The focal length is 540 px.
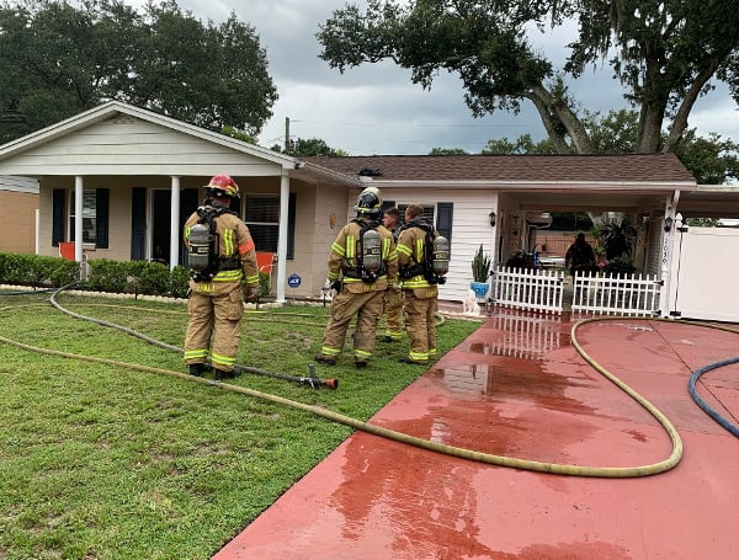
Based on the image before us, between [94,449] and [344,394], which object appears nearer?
[94,449]

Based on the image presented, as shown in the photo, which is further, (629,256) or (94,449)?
(629,256)

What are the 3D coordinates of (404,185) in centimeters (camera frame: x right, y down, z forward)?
(75, -204, 1165)

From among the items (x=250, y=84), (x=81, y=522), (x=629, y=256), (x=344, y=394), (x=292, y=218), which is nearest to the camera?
(x=81, y=522)

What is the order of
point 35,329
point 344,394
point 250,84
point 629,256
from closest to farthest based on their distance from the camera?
1. point 344,394
2. point 35,329
3. point 629,256
4. point 250,84

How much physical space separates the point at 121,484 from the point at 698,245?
10.5m

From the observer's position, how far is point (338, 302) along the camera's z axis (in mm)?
5621

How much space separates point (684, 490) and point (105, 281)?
10445 mm

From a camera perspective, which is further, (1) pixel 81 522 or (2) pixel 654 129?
(2) pixel 654 129

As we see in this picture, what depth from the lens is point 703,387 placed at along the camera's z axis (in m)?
5.67

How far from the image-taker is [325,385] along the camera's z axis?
4.81 meters

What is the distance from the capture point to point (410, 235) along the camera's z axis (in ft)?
19.5

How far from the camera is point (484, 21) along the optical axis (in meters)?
24.4

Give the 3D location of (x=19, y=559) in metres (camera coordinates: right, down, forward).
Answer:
(-1.45, 1.16, 2.25)

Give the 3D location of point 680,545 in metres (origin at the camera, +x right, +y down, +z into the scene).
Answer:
(1.51, 1.29, 2.63)

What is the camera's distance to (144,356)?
5734 mm

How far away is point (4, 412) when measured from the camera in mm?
3867

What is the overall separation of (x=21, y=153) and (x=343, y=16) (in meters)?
18.0

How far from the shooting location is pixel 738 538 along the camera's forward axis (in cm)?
272

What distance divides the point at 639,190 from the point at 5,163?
13.3m

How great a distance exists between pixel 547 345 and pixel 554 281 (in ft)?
11.6

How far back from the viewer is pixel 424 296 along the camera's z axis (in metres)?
5.85

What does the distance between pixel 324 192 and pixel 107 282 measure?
471 cm
